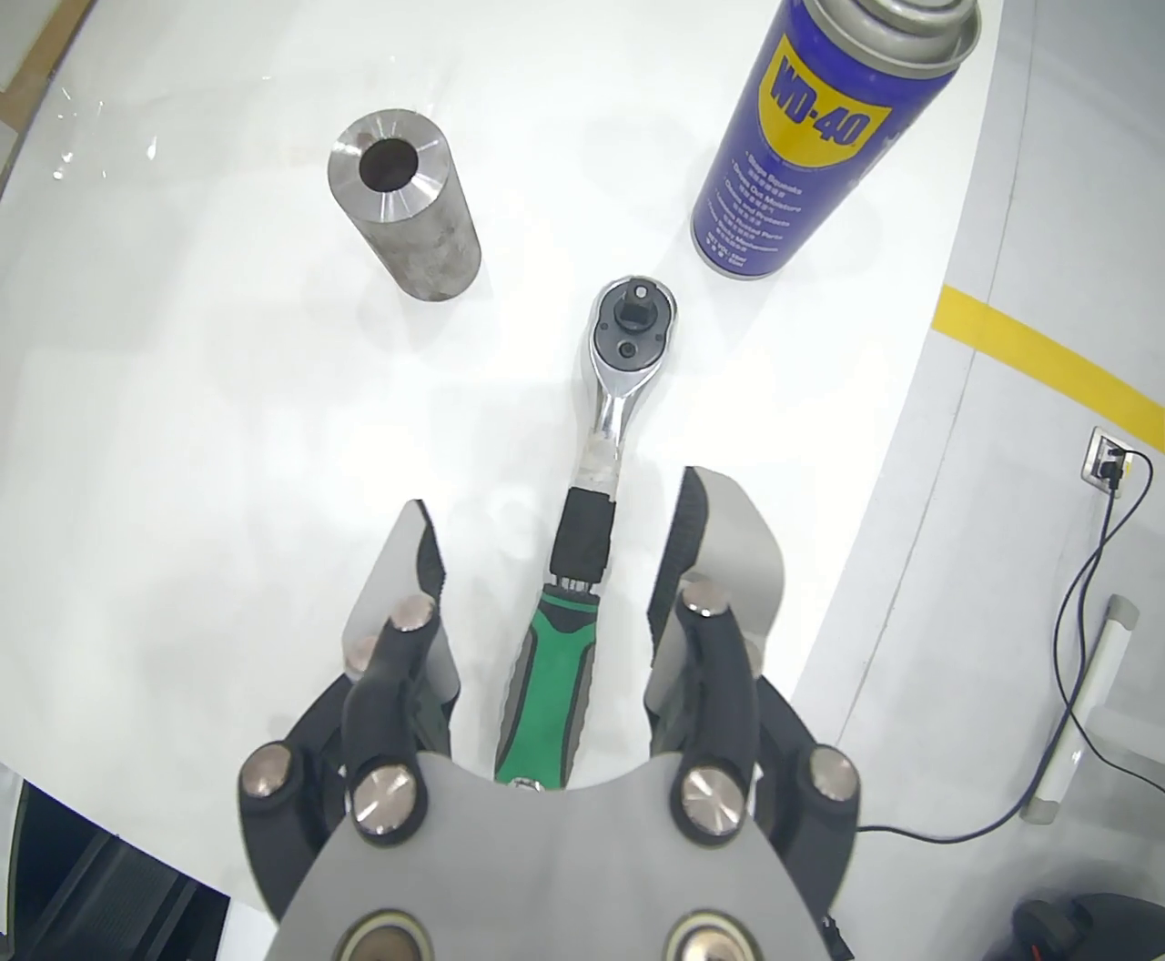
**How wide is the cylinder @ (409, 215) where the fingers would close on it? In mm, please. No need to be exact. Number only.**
36

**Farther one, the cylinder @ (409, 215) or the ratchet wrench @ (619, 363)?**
ratchet wrench

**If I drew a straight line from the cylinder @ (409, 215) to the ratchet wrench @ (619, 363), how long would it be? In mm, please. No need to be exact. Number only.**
82

